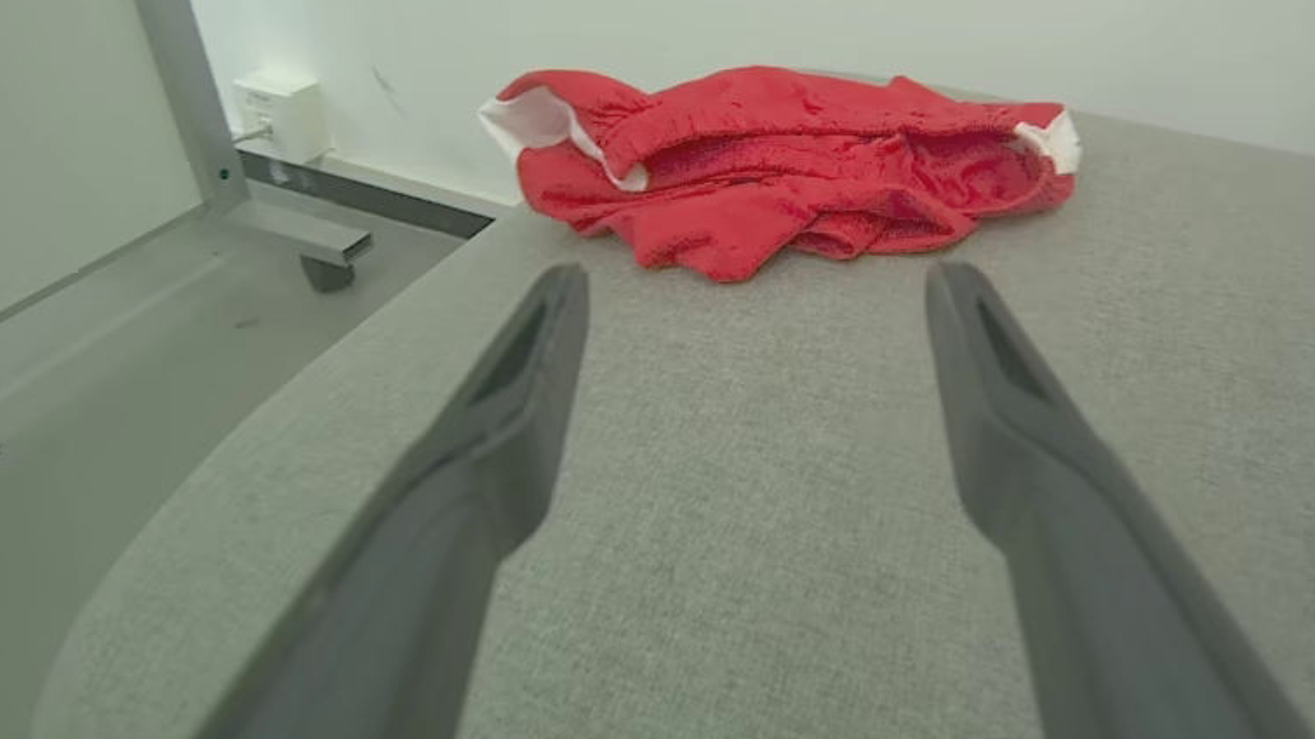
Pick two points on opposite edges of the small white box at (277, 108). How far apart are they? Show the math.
Actual span ≈ 10.1 cm
Edge pixels: (269, 74), (290, 162)
Span in pixels = √((290 - 269)² + (162 - 74)²) = 90 px
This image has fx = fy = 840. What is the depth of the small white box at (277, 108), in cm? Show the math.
Distance from the camera = focal length · actual span / span in pixels = 840 · 10.1 / 90 = 94.3 cm
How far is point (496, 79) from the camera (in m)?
0.842
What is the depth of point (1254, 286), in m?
0.330
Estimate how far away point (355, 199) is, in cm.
98.6
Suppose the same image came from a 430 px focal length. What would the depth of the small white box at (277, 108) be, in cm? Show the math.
Distance from the camera = focal length · actual span / span in pixels = 430 · 10.1 / 90 = 48.3 cm
